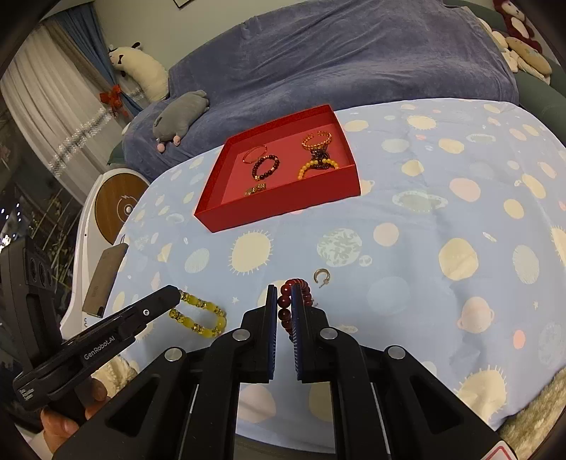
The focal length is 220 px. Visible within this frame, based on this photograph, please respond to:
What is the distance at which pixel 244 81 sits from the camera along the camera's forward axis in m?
1.084

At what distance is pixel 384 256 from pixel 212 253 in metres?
0.238

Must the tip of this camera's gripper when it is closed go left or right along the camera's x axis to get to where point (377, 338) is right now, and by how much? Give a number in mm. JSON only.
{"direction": "right", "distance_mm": 83}

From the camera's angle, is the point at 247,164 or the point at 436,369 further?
the point at 247,164

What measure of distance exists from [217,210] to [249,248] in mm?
74

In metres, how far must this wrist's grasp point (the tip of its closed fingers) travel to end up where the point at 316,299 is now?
0.097

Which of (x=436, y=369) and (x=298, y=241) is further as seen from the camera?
(x=298, y=241)

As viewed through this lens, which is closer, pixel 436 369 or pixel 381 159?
pixel 436 369

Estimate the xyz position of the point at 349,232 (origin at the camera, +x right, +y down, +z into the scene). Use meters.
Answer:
(0.076, -0.007, 0.247)

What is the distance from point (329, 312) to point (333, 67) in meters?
1.138

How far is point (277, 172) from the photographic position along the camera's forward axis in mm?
376

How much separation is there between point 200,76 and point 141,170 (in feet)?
2.565

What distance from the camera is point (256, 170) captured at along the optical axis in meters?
0.408

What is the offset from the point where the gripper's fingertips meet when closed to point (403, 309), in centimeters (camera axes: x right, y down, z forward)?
(10.9, 2.9, 4.4)

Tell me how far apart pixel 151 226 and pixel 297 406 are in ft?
1.628

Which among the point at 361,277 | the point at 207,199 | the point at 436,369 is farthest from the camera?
the point at 207,199

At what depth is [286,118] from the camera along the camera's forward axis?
0.412m

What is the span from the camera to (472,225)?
0.180 meters

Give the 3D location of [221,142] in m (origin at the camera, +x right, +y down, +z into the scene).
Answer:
(-0.302, -0.466, 0.962)

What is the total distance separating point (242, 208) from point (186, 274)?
0.444 feet

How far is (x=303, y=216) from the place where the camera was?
0.291m

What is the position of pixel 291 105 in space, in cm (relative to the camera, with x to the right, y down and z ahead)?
(3.0, -56.1, 80.8)

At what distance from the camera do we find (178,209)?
1.487ft

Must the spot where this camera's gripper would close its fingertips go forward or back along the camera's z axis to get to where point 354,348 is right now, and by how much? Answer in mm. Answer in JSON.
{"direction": "back", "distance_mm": 61}

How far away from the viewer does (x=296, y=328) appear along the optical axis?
0.283ft

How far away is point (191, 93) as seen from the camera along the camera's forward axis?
1.099 meters

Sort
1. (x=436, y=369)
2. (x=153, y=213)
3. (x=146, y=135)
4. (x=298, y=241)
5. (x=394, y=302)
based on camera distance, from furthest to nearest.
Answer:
1. (x=146, y=135)
2. (x=153, y=213)
3. (x=298, y=241)
4. (x=394, y=302)
5. (x=436, y=369)
